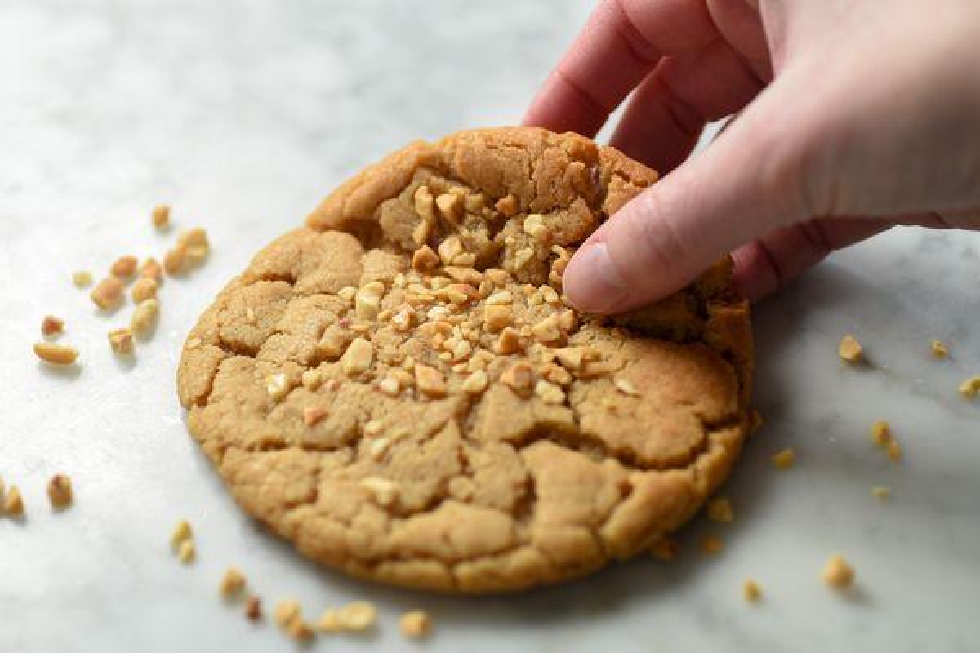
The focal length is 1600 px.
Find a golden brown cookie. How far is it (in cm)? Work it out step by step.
Location: (467, 373)
Opposite edges: (178, 373), (747, 382)
Apparent size = √((747 - 178)² + (382 - 373)²) = 569 px
Actual size ≈ 12.3 cm
Depth = focal length × actual size / apparent size = 1600 × 12.3 / 569 = 34.6 cm
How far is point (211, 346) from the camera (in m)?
0.362
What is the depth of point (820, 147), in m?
0.305
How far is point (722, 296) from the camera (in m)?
0.358
